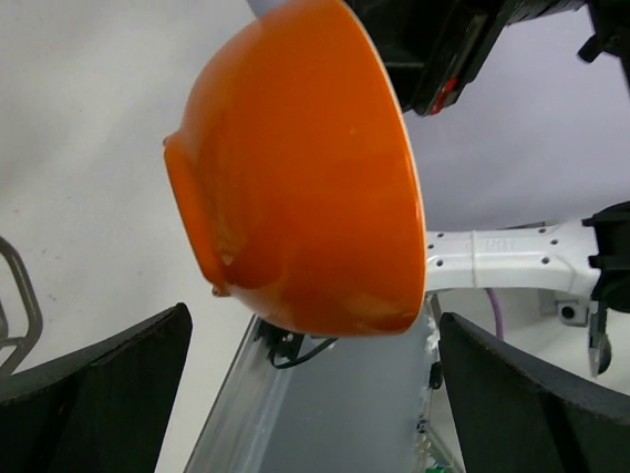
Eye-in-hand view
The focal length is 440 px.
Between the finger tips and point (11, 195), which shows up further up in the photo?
point (11, 195)
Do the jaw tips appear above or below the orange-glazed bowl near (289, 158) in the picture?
below
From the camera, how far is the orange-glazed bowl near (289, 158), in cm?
10.3 centimetres
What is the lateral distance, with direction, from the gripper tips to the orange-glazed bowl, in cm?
0.4 centimetres to the left
